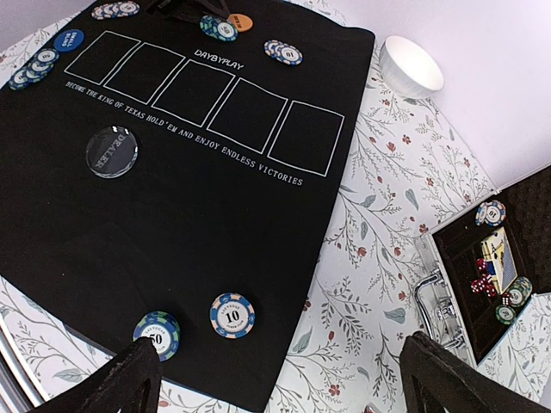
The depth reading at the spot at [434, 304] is 0.329 m.
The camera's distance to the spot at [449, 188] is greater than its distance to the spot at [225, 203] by 0.107 m.
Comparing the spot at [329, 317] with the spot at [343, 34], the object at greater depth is the spot at [343, 34].
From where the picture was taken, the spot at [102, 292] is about 0.237 m away.
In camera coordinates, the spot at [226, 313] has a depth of 0.246 m.
